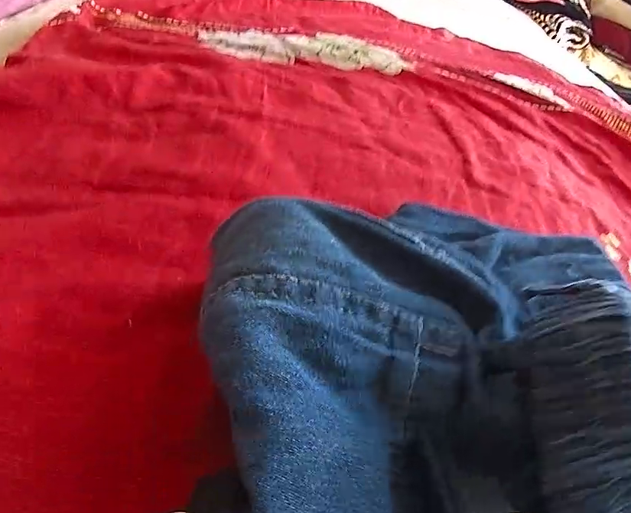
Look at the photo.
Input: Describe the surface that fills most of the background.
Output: It is a wrinkled red cloth with pale patches and decorative trim near its far edge.
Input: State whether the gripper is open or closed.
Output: The gripper can't be seen clearly enough to tell whether it is open or closed.
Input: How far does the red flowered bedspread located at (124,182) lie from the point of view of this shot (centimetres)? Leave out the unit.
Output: 21.5
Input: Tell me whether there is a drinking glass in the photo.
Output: No, there isn't.
